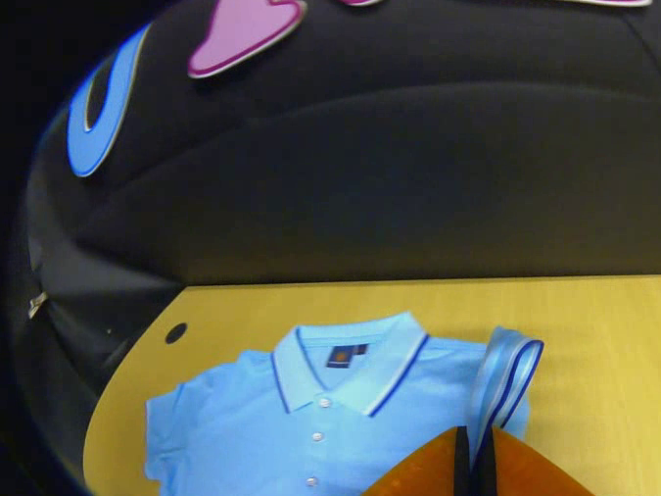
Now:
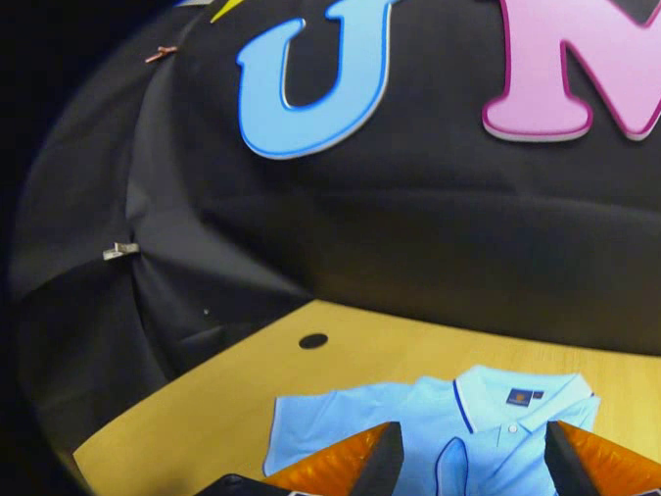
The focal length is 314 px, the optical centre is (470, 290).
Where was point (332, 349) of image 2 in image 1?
[190, 338]
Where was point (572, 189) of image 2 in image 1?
[309, 92]
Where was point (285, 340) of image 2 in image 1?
[156, 339]
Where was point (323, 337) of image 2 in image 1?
[184, 327]
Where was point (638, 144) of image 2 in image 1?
[375, 8]
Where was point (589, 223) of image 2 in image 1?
[344, 124]
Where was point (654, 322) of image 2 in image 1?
[499, 235]
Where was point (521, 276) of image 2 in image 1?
[307, 212]
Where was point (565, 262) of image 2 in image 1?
[341, 181]
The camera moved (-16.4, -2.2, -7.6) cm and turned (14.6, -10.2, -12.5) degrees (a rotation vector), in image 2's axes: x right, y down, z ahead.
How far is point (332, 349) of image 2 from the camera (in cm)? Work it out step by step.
In image 1: (190, 338)
Lens distortion: too large to triangulate
Depth by eye: about 45.2 cm
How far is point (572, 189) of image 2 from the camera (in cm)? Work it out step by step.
In image 1: (309, 92)
Lens distortion: too large to triangulate
Depth by eye: about 30.9 cm
